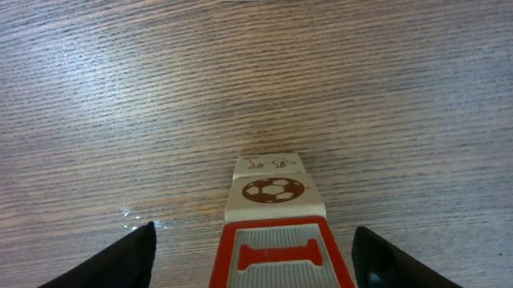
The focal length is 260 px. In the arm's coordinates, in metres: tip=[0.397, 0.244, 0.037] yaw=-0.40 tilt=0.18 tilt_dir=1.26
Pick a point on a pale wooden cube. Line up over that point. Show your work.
Pale wooden cube: pixel (273, 196)
Spot straight below the gripper: (255, 186)
Gap right in the image: about 0.007 m
Gap up in the image: about 0.014 m (measured parallel to the ground, though from here the point appears below the landing spot)
Image right, in the arm's axes = (cos(yaw), sin(yaw)) = (cos(-0.40), sin(-0.40)) = (0.921, -0.389)
Image up, in the arm's axes = (-sin(yaw), cos(yaw)) = (0.389, 0.921)
Move = gap right * image right + gap up * image up = 0.007 * (0.921, -0.389) + 0.014 * (0.389, 0.921) = (0.012, 0.010) m
New position = tip + move = (0.397, 0.244) + (0.012, 0.010) = (0.409, 0.254) m
Distance to move = sqrt(0.012^2 + 0.010^2) = 0.016 m
Lined up before moving (within 0.02 m)? 0.016 < 0.02, so yes
